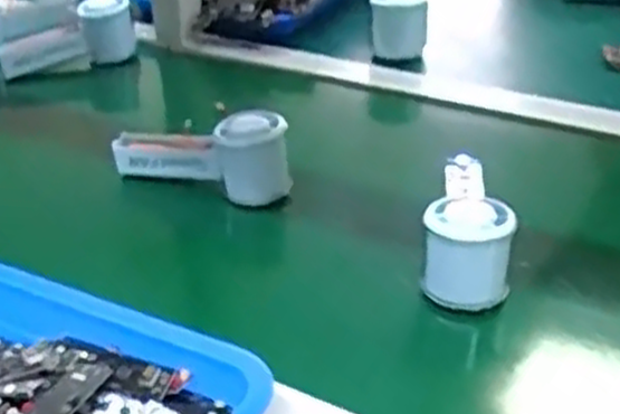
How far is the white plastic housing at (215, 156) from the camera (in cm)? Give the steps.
Endpoints: (116, 167), (286, 154)
Actual size: about 14.1 cm
Size in pixels = sqrt((286 - 116)^2 + (167 - 154)^2) = 170 px
Focal length: about 890 px
Depth = focal length * actual size / size in pixels = 890 * 14.1 / 170 = 73.8 cm
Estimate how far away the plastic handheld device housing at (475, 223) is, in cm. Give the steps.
Endpoints: (476, 158), (457, 311)
Actual size: about 10.1 cm
Size in pixels = sqrt((476 - 457)^2 + (311 - 158)^2) = 154 px
Depth = focal length * actual size / size in pixels = 890 * 10.1 / 154 = 58.4 cm
